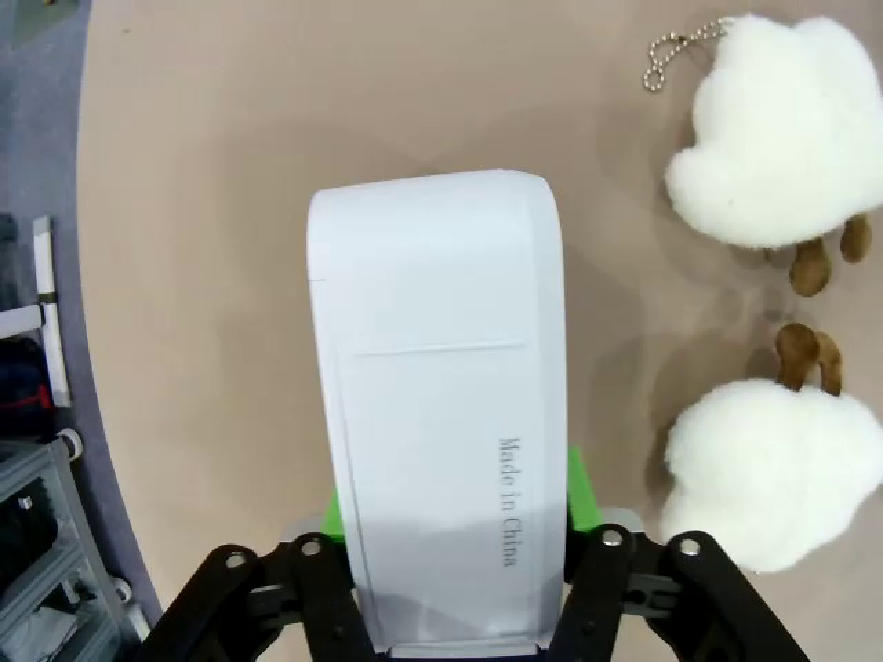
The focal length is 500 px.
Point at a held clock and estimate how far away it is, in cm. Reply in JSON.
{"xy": [435, 373], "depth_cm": 9.2}
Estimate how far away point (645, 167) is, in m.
0.151
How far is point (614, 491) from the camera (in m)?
0.172
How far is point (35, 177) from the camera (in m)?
0.928
